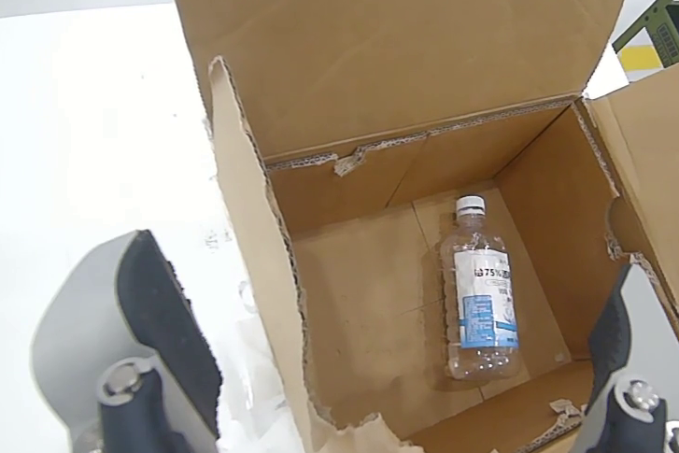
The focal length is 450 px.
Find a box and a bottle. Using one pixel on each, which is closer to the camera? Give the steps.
Box: at (374, 90), depth ≈ 28.6 cm
Bottle: at (481, 319), depth ≈ 38.8 cm
Compare the depths: 28.6 < 38.8
Answer: box
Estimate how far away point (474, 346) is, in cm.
38.9
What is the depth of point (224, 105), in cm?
18.9
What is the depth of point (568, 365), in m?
0.466
